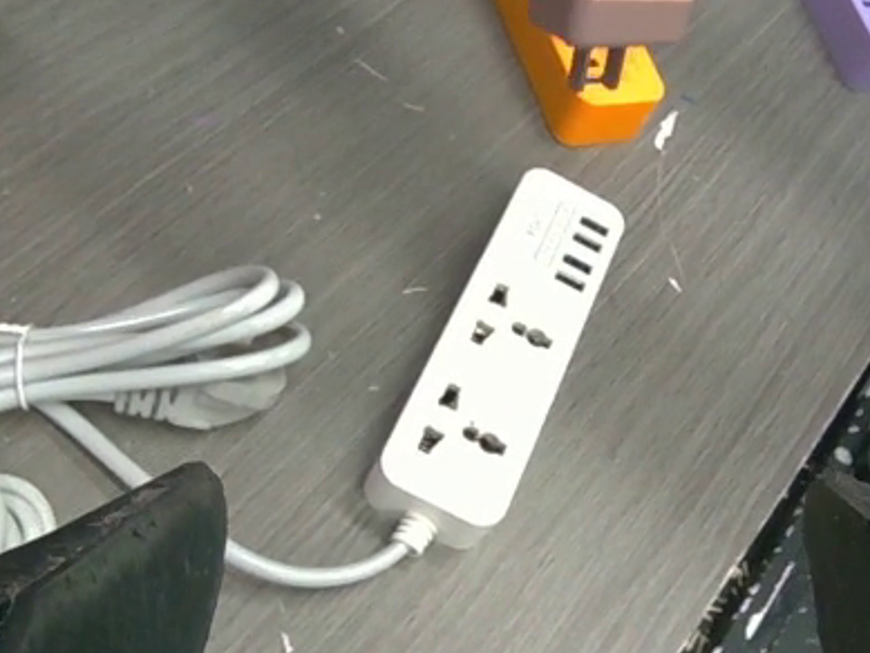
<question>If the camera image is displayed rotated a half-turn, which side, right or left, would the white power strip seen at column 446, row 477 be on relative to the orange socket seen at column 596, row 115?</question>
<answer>Right</answer>
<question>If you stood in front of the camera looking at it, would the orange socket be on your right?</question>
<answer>No</answer>
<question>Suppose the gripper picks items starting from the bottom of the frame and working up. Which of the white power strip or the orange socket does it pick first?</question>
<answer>The white power strip</answer>
